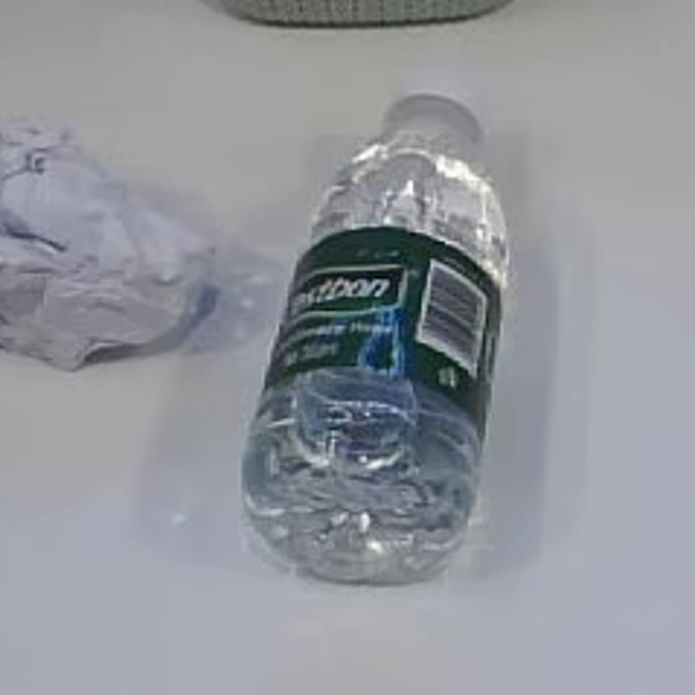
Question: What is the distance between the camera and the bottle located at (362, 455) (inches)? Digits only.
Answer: 14.1

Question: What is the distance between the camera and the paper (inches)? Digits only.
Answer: 15.8

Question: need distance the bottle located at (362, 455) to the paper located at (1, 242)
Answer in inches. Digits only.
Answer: 5.1

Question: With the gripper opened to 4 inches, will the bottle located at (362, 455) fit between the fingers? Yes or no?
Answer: yes

